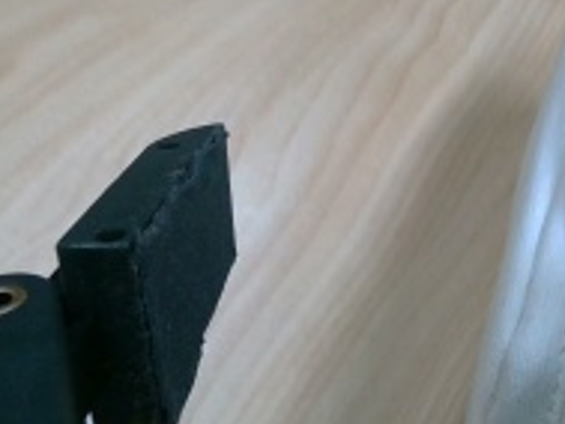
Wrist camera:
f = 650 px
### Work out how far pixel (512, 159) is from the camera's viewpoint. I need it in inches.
10.2 in

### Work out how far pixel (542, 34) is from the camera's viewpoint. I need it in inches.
12.5 in

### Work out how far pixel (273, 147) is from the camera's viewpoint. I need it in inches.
10.1 in

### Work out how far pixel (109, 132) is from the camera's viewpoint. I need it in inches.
10.1 in

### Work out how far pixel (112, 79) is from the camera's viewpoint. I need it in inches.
10.9 in

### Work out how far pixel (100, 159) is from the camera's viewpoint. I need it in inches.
9.8 in

